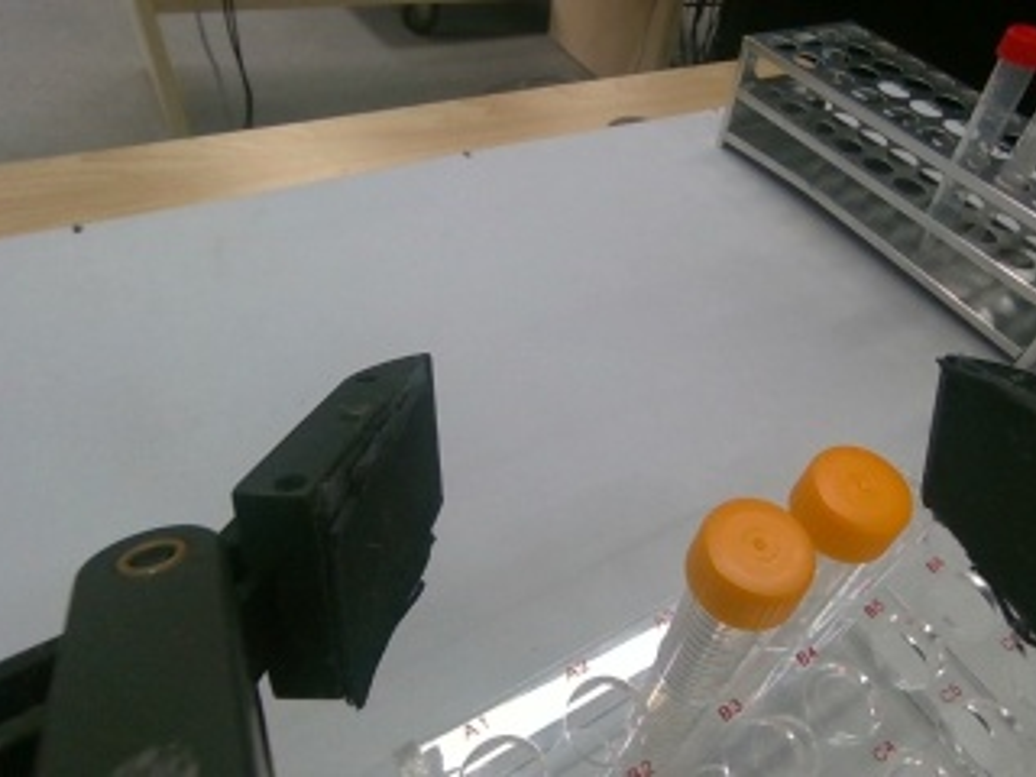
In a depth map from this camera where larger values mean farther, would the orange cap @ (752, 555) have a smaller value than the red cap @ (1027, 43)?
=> Yes.
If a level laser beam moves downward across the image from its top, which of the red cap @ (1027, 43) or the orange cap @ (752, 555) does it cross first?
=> The red cap.
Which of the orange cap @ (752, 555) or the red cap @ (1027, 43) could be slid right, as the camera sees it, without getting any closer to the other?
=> The red cap.
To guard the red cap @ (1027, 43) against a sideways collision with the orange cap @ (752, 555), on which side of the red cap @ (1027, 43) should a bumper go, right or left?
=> Left.
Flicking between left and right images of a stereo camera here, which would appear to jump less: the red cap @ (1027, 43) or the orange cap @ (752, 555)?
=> The red cap.
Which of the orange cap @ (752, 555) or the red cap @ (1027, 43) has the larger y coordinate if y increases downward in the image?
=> The orange cap.
